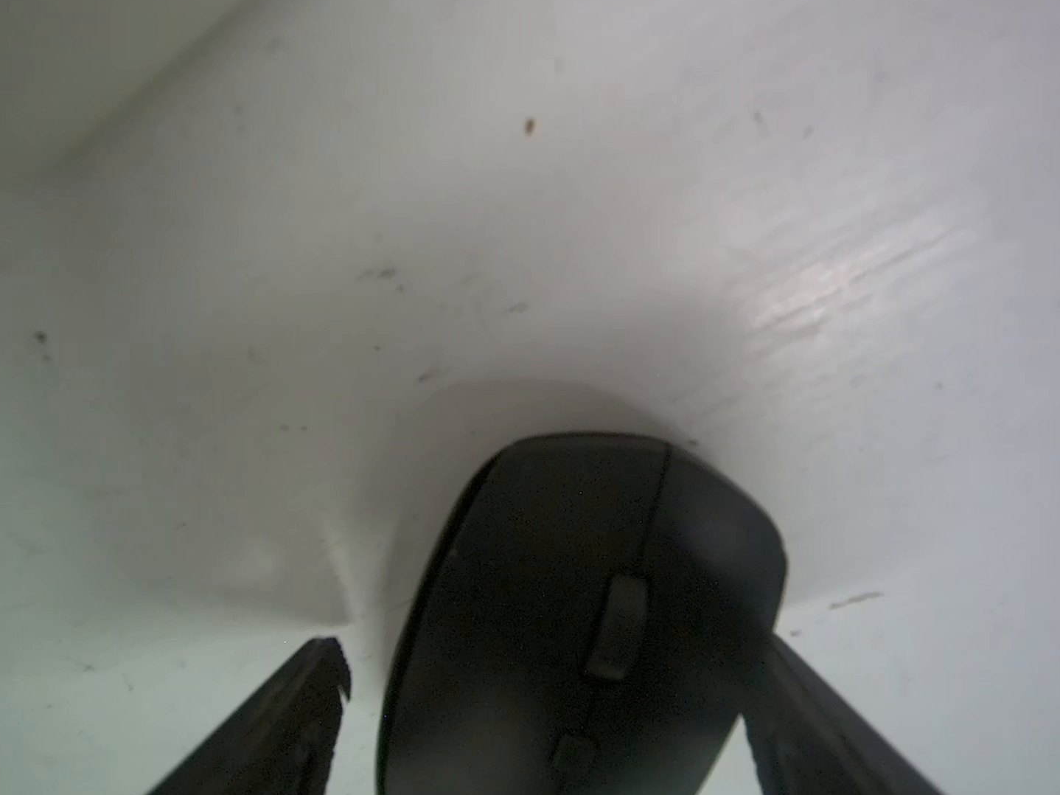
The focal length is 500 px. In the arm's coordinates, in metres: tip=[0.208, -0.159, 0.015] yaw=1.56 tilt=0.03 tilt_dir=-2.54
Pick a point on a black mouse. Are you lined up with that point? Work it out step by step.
Black mouse: pixel (562, 708)
Spot straight below the gripper: (547, 658)
Error right in the image ~ 0.002 m
Error up in the image ~ 0.005 m, after correcting for the viewing angle (in raw pixels, the point is below the landing spot)
Image right, in the arm's axes = (cos(yaw), sin(yaw)) = (cos(1.56), sin(1.56)) = (0.011, 1.000)
Image up, in the arm's axes = (-sin(yaw), cos(yaw)) = (-1.000, 0.011)
Move = error right * image right + error up * image up = 0.002 * (0.011, 1.000) + 0.005 * (-1.000, 0.011) = (-0.005, 0.002) m
Goal = tip + move = (0.208, -0.159) + (-0.005, 0.002) = (0.203, -0.157) m
Length of the move = sqrt((-0.005)**2 + 0.002**2) = 0.005 m
Lined up (within 0.02 m)? 0.005 < 0.02, so yes
